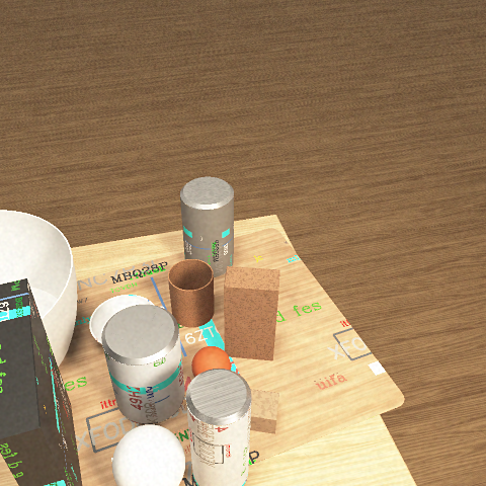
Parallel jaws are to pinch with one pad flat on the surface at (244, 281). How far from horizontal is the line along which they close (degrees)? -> 89
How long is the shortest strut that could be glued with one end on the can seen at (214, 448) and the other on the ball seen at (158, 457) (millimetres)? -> 6
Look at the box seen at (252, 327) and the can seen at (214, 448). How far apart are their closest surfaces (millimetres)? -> 108
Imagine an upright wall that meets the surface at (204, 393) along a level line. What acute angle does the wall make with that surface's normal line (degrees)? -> 0
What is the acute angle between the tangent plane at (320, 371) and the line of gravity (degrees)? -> 90
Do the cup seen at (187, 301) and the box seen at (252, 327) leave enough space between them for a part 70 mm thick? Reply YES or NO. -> NO
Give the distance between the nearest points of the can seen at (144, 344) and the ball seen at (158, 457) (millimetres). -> 23
